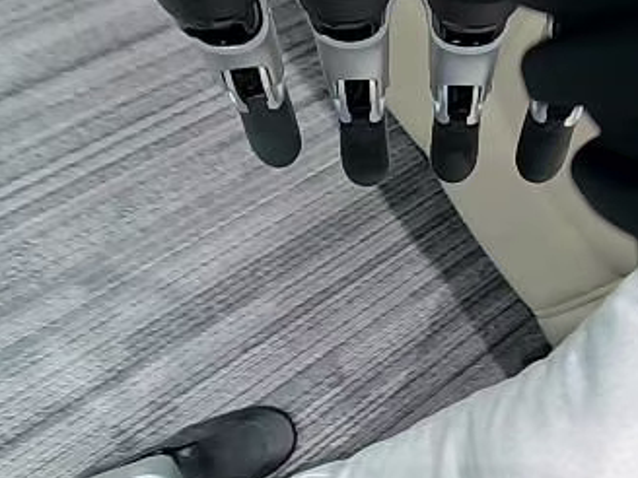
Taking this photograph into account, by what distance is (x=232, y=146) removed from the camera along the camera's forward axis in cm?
66.8

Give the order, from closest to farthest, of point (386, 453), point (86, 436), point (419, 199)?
point (386, 453)
point (86, 436)
point (419, 199)

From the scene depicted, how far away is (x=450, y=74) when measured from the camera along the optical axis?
166 millimetres

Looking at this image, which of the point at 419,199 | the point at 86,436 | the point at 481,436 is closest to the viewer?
the point at 481,436

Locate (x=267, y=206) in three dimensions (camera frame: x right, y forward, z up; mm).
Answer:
(-51, 649, 32)

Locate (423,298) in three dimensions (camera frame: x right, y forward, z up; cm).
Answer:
(11.0, 63.1, -6.3)

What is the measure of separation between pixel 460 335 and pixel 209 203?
292 mm

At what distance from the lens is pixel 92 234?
62.6cm

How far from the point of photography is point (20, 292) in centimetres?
60.4

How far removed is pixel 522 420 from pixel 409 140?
385 mm

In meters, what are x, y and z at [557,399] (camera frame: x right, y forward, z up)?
(0.154, 0.370, -0.104)

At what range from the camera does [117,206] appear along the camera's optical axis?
0.637 metres

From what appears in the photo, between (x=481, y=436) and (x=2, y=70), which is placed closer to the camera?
(x=481, y=436)

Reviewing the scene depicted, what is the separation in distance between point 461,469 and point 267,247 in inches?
12.37

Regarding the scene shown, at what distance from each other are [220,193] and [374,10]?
51.7 cm

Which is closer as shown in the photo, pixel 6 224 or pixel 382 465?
pixel 382 465

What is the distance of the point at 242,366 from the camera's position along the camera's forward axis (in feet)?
1.945

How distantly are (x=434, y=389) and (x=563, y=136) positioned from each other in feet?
1.528

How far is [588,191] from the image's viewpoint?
0.064 m

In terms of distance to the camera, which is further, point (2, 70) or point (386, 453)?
point (2, 70)

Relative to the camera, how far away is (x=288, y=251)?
25.00 inches

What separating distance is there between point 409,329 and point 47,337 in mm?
341

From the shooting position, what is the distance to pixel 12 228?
2.045ft
